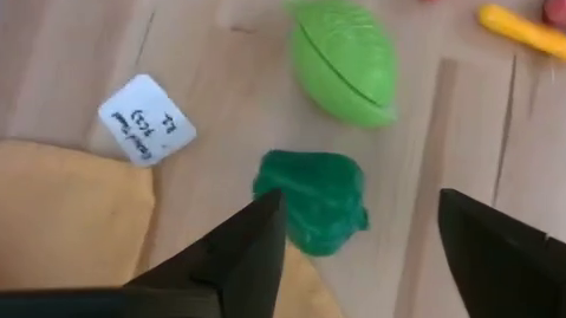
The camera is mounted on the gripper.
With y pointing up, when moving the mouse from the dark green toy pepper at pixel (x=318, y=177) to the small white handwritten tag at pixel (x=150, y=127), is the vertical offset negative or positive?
positive

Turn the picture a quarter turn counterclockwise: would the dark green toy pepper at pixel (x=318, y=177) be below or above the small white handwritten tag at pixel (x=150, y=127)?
above

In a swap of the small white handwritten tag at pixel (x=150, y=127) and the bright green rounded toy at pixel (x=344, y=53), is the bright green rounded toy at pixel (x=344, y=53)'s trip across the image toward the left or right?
left

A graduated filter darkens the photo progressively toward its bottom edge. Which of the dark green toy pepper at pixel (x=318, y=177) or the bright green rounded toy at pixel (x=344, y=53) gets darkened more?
the dark green toy pepper

